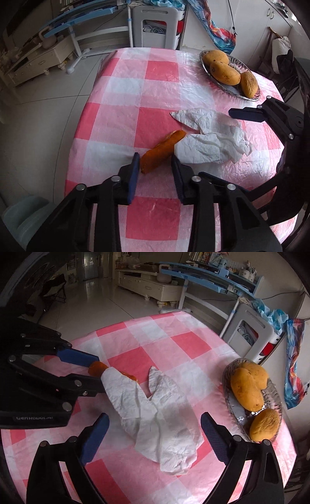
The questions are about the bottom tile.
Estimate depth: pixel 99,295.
57.8 in

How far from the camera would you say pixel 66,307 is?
48.5 in

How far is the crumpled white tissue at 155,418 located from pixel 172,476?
2.5 in

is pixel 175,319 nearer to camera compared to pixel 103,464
no

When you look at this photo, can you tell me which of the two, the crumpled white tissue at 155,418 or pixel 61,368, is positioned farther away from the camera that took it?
pixel 61,368

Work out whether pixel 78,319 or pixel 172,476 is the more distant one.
pixel 78,319

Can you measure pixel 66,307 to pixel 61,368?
81.4 in

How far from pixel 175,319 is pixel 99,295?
81.9 in

